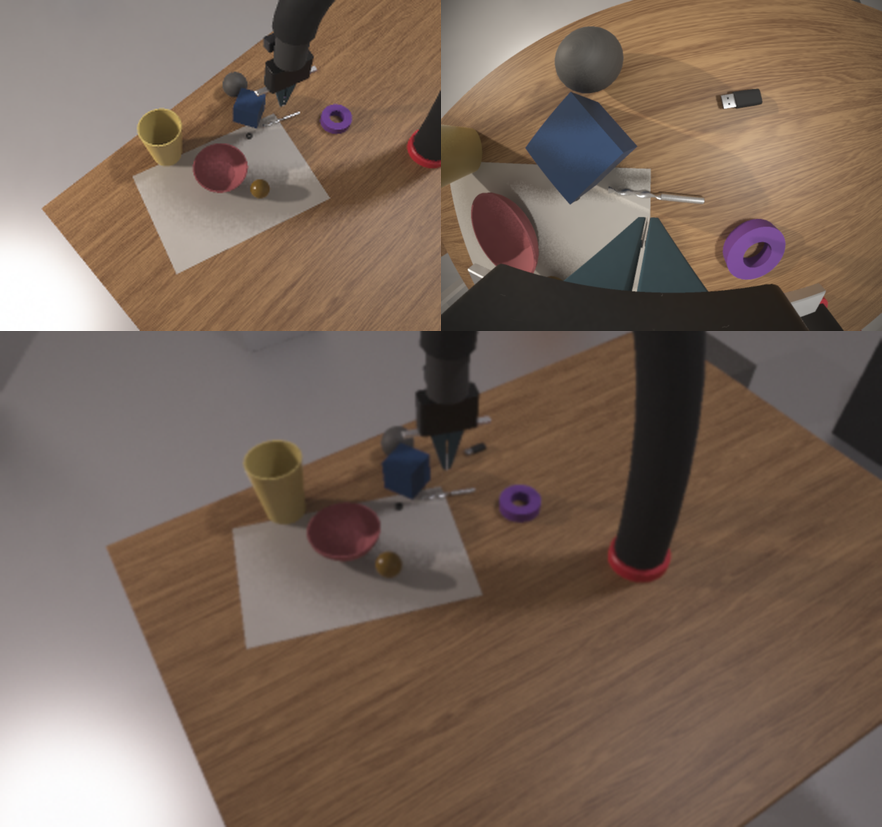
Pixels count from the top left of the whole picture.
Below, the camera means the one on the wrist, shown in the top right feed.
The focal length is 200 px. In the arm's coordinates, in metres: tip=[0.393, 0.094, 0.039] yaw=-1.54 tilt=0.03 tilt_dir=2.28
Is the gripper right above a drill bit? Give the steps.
Drill bit: at (660, 195)
Going straight down, the gripper lands at: (654, 195)
Offset right in the picture ≈ 0.005 m
Offset up in the picture ≈ -0.001 m
Picture right, in the arm's axes = (cos(yaw), sin(yaw)) = (cos(-1.54), sin(-1.54)) = (0.031, -1.000)
Picture up, in the arm's axes = (-sin(yaw), cos(yaw)) = (1.000, 0.031)
Move = offset right * picture right + offset up * picture up = 0.005 * (0.031, -1.000) + (-0.001) * (1.000, 0.031) = (-0.001, -0.005) m
Goal = tip + move = (0.393, 0.094) + (-0.001, -0.005) = (0.392, 0.089) m
Distance to move = sqrt((-0.001)^2 + (-0.005)^2) = 0.005 m
Lined up (within 0.02 m)? 0.005 < 0.02, so yes
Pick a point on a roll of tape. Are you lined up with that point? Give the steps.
Roll of tape: at (748, 238)
Going straight down, the gripper lands at: (654, 195)
Offset right in the picture ≈ 0.090 m
Offset up in the picture ≈ -0.038 m
Picture right, in the arm's axes = (cos(yaw), sin(yaw)) = (cos(-1.54), sin(-1.54)) = (0.031, -1.000)
Picture up, in the arm's axes = (-sin(yaw), cos(yaw)) = (1.000, 0.031)
Move = offset right * picture right + offset up * picture up = 0.090 * (0.031, -1.000) + (-0.038) * (1.000, 0.031) = (-0.035, -0.091) m
Goal = tip + move = (0.393, 0.094) + (-0.035, -0.091) = (0.358, 0.003) m
Distance to move = sqrt((-0.035)^2 + (-0.091)^2) = 0.097 m
Lined up (within 0.02 m)? 0.097 >= 0.02, so no
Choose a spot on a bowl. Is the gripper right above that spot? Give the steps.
Bowl: at (504, 232)
Going straight down, the gripper lands at: (654, 195)
Offset right in the picture ≈ -0.202 m
Offset up in the picture ≈ -0.068 m
Picture right, in the arm's axes = (cos(yaw), sin(yaw)) = (cos(-1.54), sin(-1.54)) = (0.031, -1.000)
Picture up, in the arm's axes = (-sin(yaw), cos(yaw)) = (1.000, 0.031)
Move = offset right * picture right + offset up * picture up = -0.202 * (0.031, -1.000) + (-0.068) * (1.000, 0.031) = (-0.074, 0.200) m
Goal = tip + move = (0.393, 0.094) + (-0.074, 0.200) = (0.319, 0.294) m
Distance to move = sqrt((-0.074)^2 + 0.200^2) = 0.213 m
Lined up (within 0.02 m)? 0.213 >= 0.02, so no
